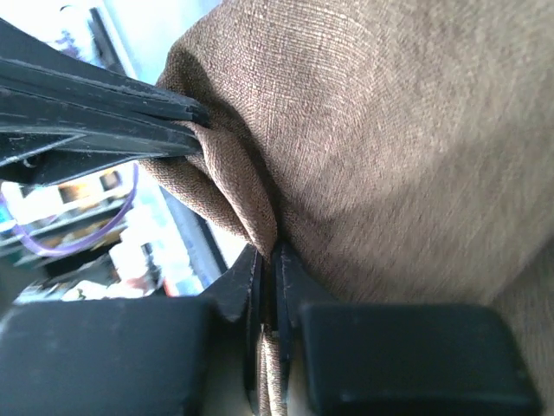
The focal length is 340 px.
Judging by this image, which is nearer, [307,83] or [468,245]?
[468,245]

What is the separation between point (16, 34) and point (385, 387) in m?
0.124

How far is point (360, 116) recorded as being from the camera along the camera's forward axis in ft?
0.310

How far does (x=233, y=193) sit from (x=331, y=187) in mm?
34

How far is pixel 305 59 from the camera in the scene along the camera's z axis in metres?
0.099

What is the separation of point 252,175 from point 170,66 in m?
0.049

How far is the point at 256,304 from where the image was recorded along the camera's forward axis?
0.087 metres

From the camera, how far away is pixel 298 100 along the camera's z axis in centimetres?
10.8

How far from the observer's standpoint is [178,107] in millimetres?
114

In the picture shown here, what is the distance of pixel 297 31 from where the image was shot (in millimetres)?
97

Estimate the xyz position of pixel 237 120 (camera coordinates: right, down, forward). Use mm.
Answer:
(-15, -32, 125)

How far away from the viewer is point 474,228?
7.8 cm

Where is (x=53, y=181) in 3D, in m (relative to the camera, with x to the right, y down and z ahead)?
(-0.095, -0.011, 0.142)

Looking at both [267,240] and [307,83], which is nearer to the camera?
[307,83]

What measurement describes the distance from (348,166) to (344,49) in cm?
3.3

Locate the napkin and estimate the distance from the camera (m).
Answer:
(389, 147), 0.091 m

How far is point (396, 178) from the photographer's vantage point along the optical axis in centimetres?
9.2
